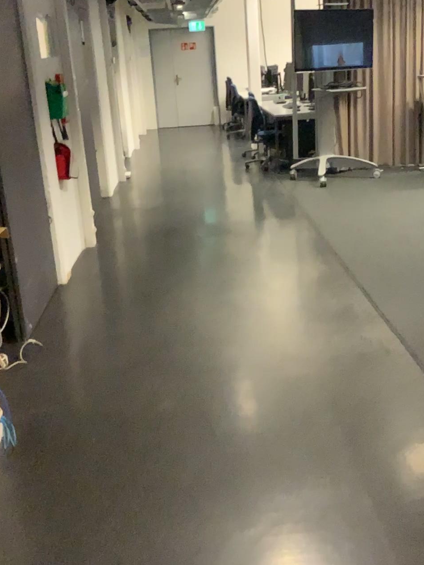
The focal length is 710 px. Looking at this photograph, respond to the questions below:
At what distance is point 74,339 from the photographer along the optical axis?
401 centimetres

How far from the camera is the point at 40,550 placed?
92.5 inches

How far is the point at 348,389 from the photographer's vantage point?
3237 millimetres

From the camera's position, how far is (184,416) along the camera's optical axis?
3.11 metres

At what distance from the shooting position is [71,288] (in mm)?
4838

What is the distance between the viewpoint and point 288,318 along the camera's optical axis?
4104 millimetres

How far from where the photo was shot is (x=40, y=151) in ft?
15.8

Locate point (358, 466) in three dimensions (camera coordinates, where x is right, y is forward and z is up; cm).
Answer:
(55, 265, -68)

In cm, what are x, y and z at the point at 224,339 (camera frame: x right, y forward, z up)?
(7, 388, -31)

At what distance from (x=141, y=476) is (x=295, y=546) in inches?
27.2

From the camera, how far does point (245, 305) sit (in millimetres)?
4350

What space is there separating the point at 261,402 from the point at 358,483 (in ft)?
2.36

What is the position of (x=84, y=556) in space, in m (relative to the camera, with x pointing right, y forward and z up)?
(-0.40, 2.30, -0.87)

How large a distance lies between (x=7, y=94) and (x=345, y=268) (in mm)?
2446

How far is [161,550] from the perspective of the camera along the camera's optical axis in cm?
230
